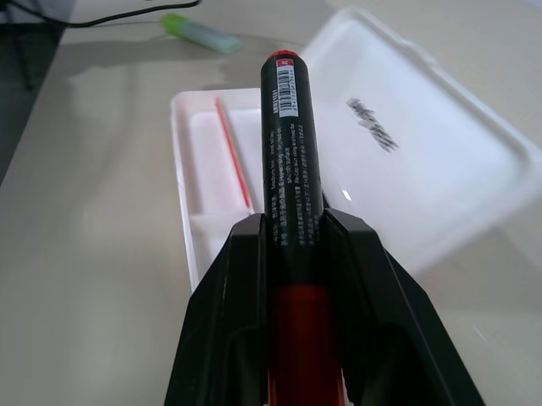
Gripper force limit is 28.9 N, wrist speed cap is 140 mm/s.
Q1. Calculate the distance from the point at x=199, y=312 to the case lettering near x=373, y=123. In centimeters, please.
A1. Roughly 19.9 centimetres in a straight line.

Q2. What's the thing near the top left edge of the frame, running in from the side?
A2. It's a thin black cable.

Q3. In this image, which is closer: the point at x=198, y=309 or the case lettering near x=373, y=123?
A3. Closer: the point at x=198, y=309

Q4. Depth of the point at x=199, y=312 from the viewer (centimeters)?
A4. 6.1 centimetres.

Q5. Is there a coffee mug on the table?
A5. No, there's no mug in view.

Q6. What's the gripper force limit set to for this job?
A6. The gripper force limit is 28.9 N.

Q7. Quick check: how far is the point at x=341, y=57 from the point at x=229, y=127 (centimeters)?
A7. About 10.4 centimetres apart.

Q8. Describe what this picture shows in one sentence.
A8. A black gripper holds a black and red marker-like cylinder with a barcode on it, above a pale table with white plastic trays and a few small items.

